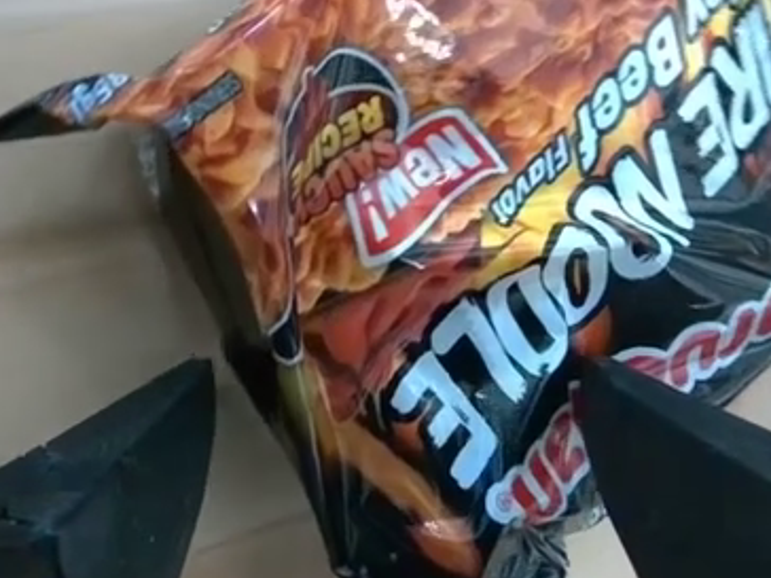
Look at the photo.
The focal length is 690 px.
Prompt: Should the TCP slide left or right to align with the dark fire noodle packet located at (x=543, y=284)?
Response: That's right.

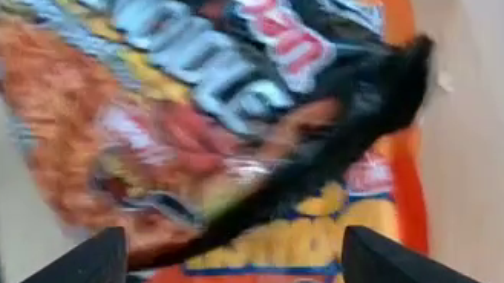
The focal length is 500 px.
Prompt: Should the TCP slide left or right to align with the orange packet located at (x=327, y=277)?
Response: That's right.

